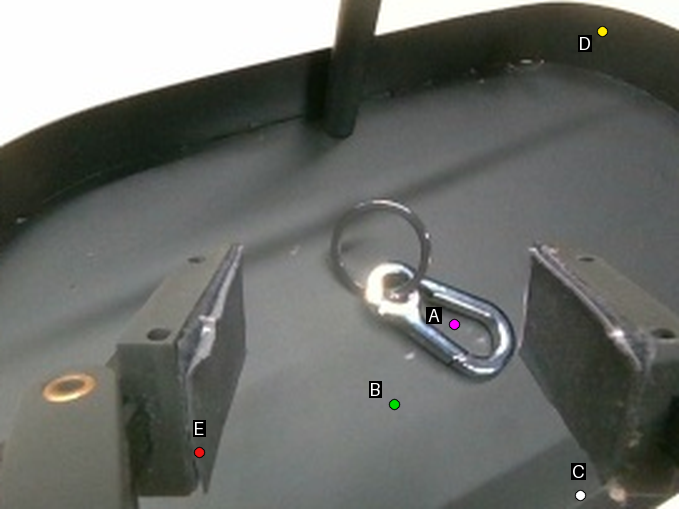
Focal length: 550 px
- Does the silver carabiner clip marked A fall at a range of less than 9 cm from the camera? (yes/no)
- No.
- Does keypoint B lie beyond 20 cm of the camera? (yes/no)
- No.
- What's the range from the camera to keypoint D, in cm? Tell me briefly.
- It's 21.4 cm away.
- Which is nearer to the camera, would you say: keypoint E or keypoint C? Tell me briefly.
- Keypoint E, by the look of it.
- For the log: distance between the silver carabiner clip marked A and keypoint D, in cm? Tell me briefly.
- The distance is about 13.7 cm.
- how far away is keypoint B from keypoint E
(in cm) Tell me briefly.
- It comes to 9.0 cm.
